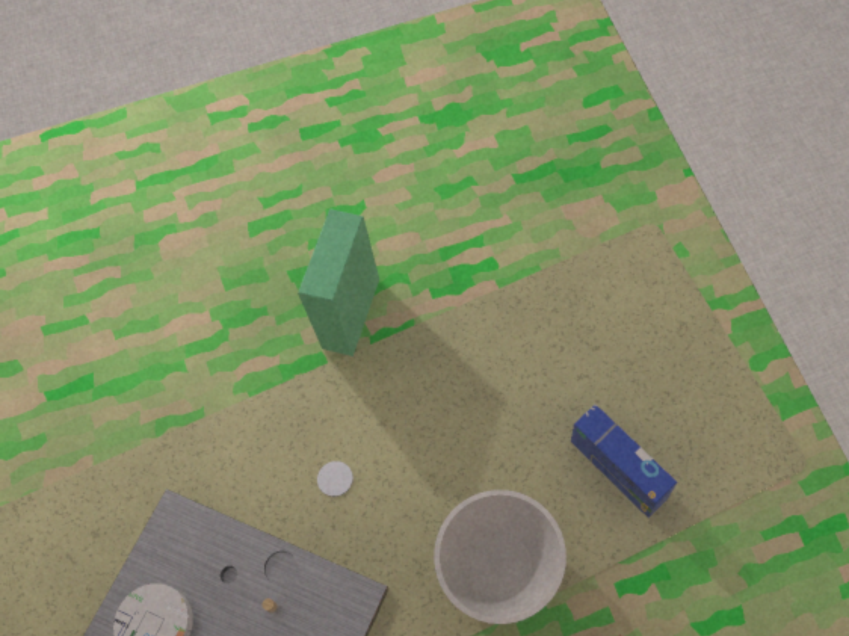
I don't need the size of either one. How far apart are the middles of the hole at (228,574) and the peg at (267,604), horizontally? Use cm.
3.6
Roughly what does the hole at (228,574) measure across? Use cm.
1.2
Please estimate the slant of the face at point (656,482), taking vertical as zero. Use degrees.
90
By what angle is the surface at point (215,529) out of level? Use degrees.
0
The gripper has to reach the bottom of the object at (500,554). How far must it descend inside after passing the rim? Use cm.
3.8
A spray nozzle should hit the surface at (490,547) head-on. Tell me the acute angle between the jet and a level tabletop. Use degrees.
89
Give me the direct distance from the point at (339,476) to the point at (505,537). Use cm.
12.2
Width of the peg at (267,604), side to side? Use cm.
0.7
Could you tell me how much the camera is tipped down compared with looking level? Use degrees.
65
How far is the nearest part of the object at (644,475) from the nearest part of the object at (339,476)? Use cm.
15.3
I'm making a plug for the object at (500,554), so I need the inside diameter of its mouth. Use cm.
7.6
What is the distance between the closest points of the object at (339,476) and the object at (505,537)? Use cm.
8.3
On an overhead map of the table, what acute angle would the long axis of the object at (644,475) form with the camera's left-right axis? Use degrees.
48
